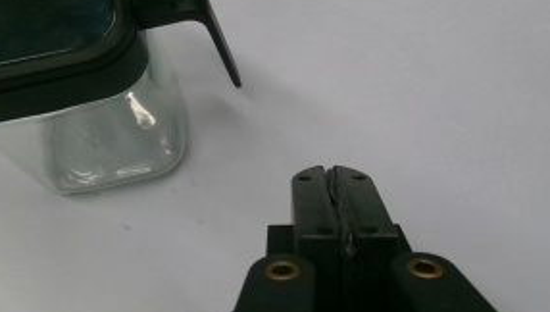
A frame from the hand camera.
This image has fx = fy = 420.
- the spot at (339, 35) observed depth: 25 cm.
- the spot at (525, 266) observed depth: 18 cm.
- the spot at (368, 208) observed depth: 9 cm.
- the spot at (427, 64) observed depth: 24 cm.
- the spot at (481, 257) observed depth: 18 cm.
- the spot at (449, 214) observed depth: 19 cm.
